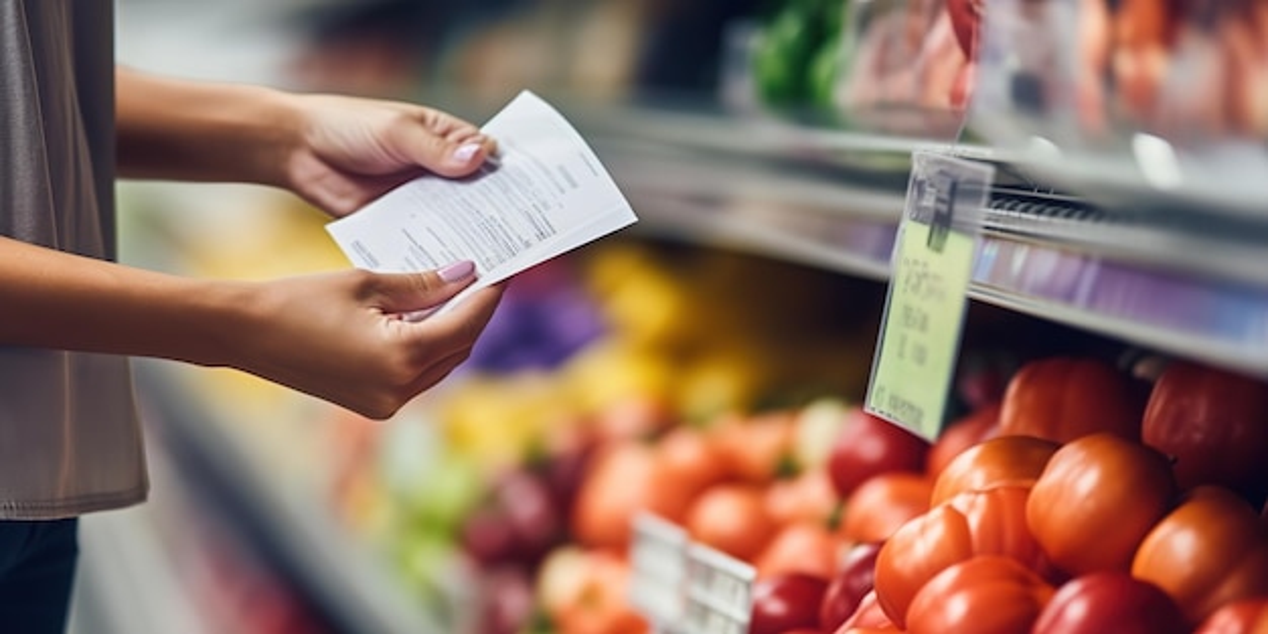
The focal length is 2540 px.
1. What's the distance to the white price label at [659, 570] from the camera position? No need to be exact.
~1.5 m
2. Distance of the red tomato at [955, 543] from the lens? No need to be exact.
~1.2 m
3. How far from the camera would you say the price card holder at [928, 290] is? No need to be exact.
~1.2 m
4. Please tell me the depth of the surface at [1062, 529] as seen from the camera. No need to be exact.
~1.2 m
